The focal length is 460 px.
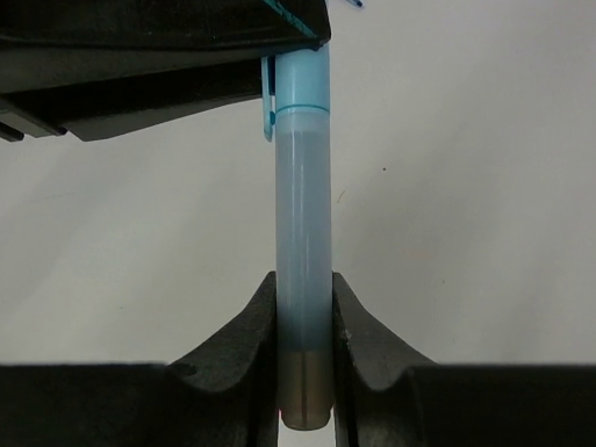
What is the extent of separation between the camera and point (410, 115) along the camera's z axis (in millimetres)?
411

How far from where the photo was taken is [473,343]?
311 mm

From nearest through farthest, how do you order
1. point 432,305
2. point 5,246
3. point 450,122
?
point 432,305 → point 450,122 → point 5,246

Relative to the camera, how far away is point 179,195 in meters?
0.421

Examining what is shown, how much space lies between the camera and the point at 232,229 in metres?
0.393

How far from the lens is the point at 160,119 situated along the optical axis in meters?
0.142

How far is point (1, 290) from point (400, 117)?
0.393 metres

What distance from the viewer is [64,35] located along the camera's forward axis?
9.4 cm

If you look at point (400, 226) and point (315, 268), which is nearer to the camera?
point (315, 268)

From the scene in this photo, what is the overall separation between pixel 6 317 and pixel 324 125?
39.9 centimetres

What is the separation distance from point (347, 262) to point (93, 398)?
32.9cm

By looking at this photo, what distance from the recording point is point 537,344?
0.302 meters

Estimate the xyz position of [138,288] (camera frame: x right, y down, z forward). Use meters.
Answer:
(-0.134, 0.055, 0.385)

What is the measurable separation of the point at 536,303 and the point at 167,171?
1.098 ft

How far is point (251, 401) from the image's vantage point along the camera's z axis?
0.202 feet

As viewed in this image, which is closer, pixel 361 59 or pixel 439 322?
pixel 439 322

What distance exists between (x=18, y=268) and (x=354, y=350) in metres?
0.428

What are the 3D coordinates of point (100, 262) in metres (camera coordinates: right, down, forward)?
(-0.175, 0.035, 0.405)

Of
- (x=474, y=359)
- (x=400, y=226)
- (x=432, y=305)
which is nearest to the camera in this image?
(x=474, y=359)

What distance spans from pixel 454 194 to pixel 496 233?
0.151 feet

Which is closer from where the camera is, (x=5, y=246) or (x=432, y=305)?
(x=432, y=305)

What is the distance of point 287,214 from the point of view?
0.110m

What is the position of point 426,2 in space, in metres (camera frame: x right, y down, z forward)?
(0.137, -0.234, 0.474)
